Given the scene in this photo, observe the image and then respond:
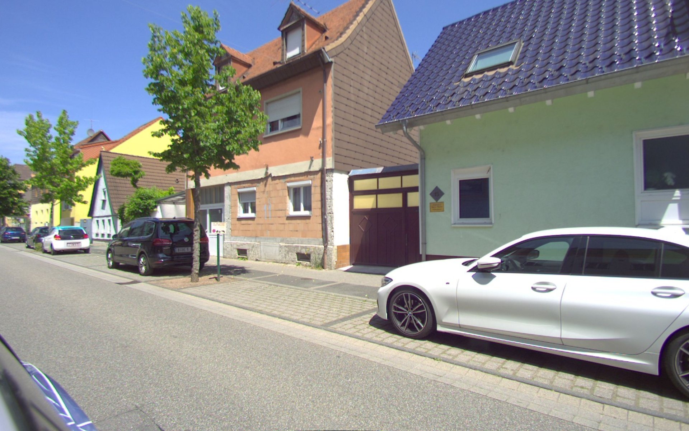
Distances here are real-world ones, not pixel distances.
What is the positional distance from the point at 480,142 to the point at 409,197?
119 inches

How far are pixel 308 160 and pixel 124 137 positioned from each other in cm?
3368

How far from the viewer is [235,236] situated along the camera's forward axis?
15172 millimetres

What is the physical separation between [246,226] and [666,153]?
12980 mm

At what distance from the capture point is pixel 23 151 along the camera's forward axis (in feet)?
66.9

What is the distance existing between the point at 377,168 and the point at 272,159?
433cm

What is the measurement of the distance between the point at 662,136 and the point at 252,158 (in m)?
12.4

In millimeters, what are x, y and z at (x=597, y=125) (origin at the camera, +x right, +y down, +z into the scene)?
(5217, -1736, 7234)

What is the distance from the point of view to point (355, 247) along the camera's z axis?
1232 cm

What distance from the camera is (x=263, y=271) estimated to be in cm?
1105

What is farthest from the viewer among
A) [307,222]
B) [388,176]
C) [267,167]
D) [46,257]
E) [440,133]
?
[46,257]

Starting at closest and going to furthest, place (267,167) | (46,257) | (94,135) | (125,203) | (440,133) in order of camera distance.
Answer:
1. (440,133)
2. (267,167)
3. (46,257)
4. (125,203)
5. (94,135)

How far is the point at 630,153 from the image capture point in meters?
6.87

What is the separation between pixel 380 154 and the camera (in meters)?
14.1

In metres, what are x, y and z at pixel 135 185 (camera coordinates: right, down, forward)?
(-12.88, -1.74, 22.68)

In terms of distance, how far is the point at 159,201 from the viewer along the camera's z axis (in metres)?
20.4

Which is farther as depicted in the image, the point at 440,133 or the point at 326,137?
the point at 326,137

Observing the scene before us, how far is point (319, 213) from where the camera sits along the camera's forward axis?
1216 centimetres

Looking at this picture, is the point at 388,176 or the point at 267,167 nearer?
the point at 388,176

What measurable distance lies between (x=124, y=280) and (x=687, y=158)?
1437 centimetres

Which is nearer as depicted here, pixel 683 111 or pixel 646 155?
pixel 683 111

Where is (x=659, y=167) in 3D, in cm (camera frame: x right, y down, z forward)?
(613, -88, 684)

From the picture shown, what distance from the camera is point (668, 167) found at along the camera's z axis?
6.79 m
